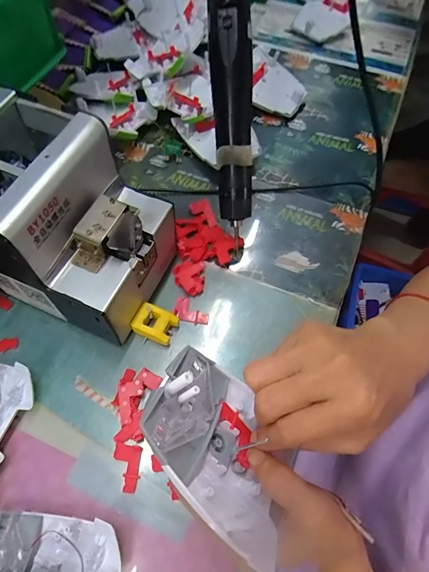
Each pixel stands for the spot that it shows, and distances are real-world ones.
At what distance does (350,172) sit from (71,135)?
13.47 inches

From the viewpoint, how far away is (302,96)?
80.7 cm

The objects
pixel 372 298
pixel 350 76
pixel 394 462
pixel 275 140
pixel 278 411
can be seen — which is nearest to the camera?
pixel 278 411

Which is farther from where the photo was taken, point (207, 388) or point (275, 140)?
point (275, 140)

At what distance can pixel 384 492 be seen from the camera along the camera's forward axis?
290 millimetres

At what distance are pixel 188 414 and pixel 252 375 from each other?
4.3 cm

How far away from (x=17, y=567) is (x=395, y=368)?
0.984 feet

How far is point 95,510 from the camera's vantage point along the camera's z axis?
255 mm

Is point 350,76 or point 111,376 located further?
point 350,76

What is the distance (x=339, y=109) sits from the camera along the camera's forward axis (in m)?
0.82

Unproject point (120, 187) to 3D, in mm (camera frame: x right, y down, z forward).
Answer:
(-88, -91, 319)

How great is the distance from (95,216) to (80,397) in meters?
0.16

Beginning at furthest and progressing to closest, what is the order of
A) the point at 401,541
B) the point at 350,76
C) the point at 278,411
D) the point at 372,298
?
the point at 372,298 > the point at 350,76 > the point at 401,541 > the point at 278,411

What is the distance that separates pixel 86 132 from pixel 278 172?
261mm

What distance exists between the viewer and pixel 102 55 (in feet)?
1.73

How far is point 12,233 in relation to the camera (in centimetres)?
21.7

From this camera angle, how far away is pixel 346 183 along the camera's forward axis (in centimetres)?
44.2

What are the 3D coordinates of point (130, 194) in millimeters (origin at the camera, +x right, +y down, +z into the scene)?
(-79, -85, 320)

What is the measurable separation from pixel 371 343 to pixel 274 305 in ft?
0.49

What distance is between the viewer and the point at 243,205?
14.24 inches

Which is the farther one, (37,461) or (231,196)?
(231,196)

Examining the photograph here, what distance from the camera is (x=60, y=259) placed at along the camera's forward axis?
0.27m

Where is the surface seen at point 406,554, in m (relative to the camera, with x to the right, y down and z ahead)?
(0.138, 0.193, 0.240)
